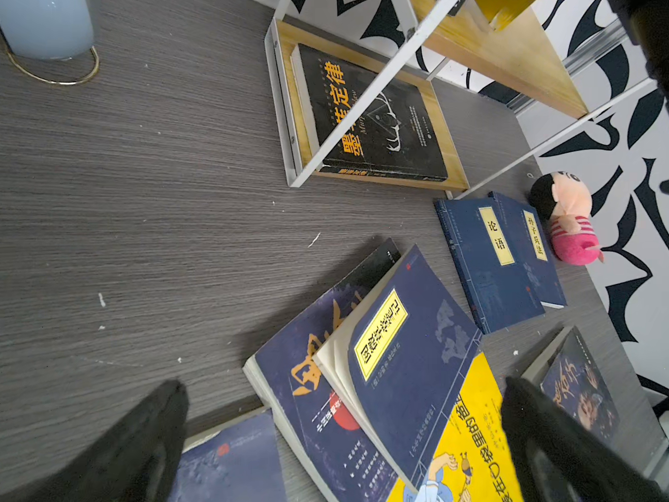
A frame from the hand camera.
**Question:** right or left: the yellow book at column 470, row 488 position relative to gripper in the photo?
**Answer:** Right.

**Question:** If the navy book at column 395, row 358 stays put, does the gripper need to shift left to align with it?
**Answer:** No.

**Question:** Considering the location of the yellow book at column 470, row 488, what displacement along the camera's left/right, up/down and forward/back would the black book at column 388, row 145 need to reach it?
**Answer:** Right: 70 millimeters, down: 332 millimeters, back: 80 millimeters.

**Question:** Toward the navy book at column 395, row 358, does the black book at column 388, row 145 need to move up or down in the image?
**Answer:** Down.

**Question:** Picture the gripper moving 300 millimeters forward the way it points: would its fingertips end up past the navy book at column 395, row 358?
**Answer:** Yes.

